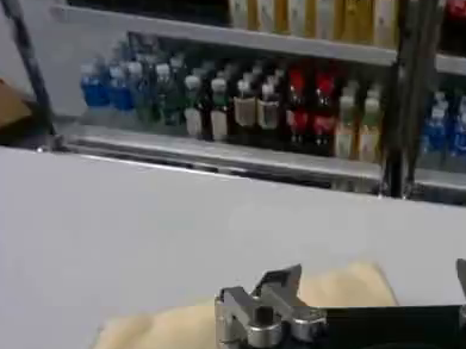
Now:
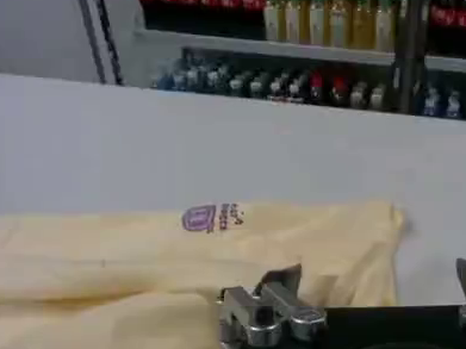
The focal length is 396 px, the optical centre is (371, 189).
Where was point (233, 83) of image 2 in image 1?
[189, 81]
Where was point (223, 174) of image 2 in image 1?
out of view
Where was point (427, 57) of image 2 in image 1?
[437, 57]
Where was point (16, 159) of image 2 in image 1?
out of view
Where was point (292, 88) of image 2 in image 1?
[265, 89]
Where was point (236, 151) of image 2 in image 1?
out of view
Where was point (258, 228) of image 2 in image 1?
out of view
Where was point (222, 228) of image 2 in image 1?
out of view
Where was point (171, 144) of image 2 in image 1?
out of view
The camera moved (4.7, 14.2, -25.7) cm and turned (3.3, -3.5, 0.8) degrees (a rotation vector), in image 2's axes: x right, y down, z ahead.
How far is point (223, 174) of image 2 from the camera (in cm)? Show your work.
In image 1: out of view, so can't triangulate
Depth by eye ≈ 40.7 cm
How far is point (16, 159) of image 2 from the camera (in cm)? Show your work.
In image 1: out of view, so can't triangulate
Depth by eye ≈ 40.1 cm
